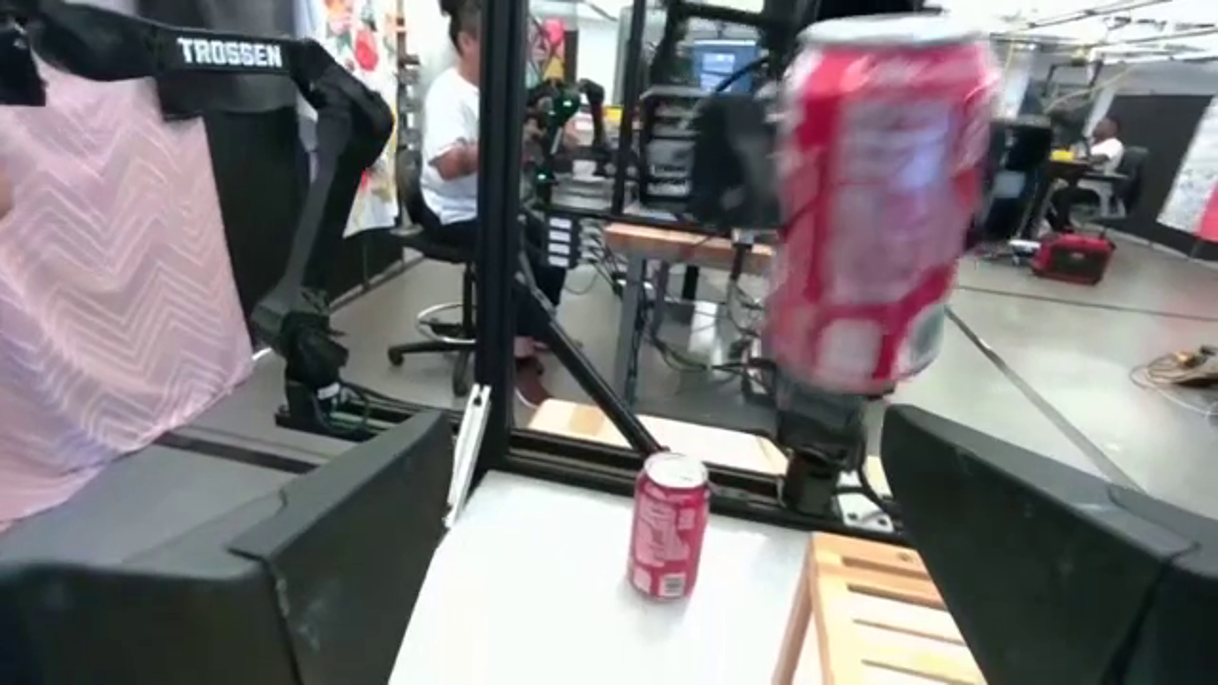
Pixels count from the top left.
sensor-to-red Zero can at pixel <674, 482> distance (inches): 20.3
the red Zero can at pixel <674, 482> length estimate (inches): 5.1
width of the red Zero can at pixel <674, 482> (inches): 2.4
